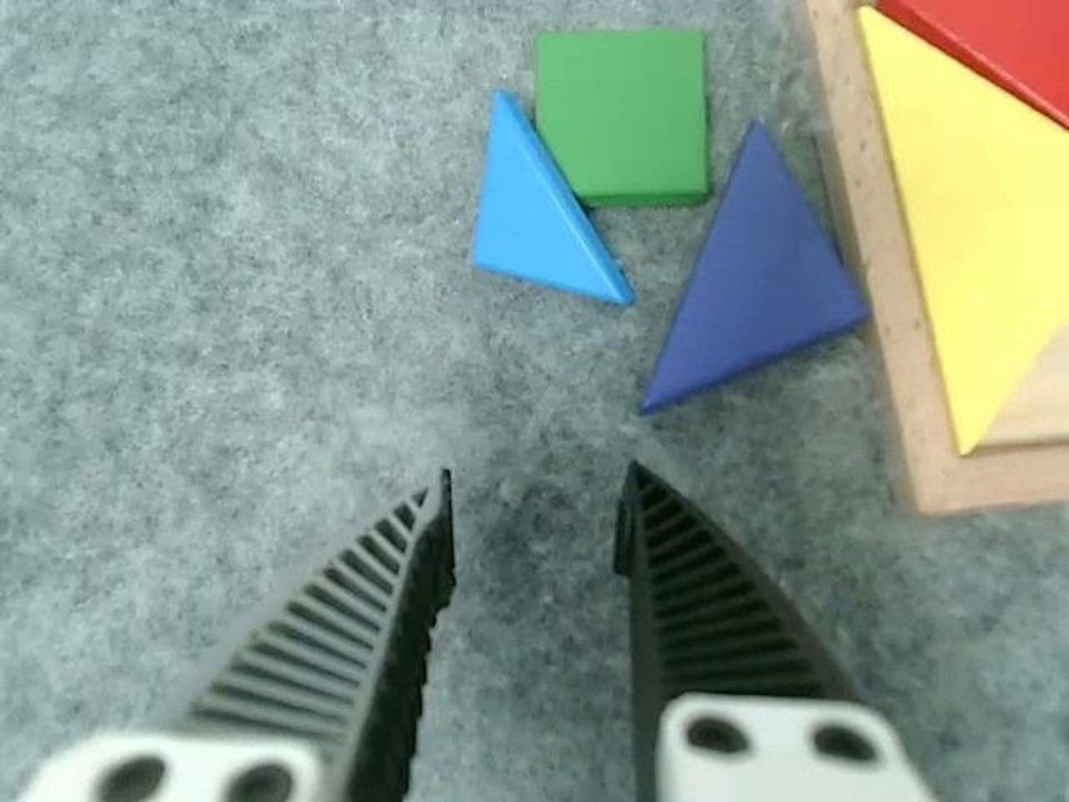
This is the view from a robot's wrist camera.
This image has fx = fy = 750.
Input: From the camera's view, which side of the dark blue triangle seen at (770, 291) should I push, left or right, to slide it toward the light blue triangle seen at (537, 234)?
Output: right
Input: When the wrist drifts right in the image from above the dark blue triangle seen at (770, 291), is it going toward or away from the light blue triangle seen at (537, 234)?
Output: away from
